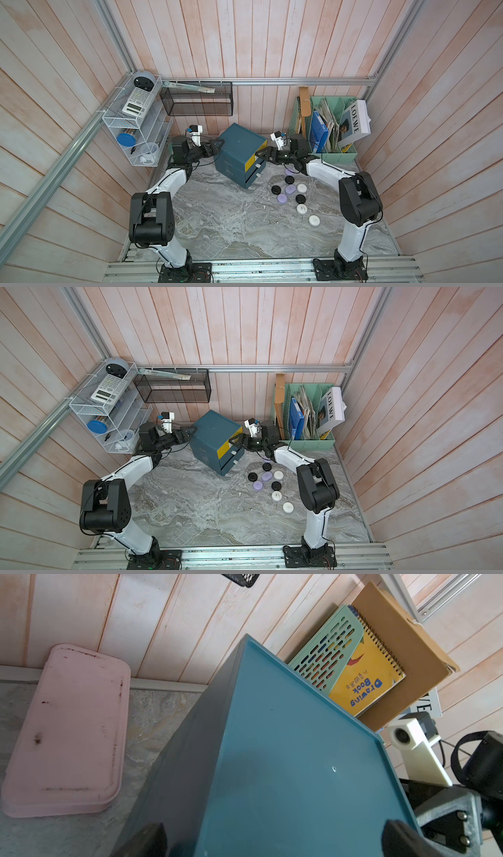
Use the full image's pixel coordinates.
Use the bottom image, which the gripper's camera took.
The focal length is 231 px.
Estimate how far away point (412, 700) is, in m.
0.406
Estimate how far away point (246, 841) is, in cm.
9.9
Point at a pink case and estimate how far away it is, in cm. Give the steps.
Position in the image: (67, 731)
Edge pixels: (52, 815), (101, 654)
Span in pixels = √((101 − 52)² + (815 − 654)²) = 168 px
Real span ≈ 19.9 cm
Depth = focal length × real span ÷ span in pixels = 231 × 19.9 ÷ 168 = 27.4 cm
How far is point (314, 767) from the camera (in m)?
0.165
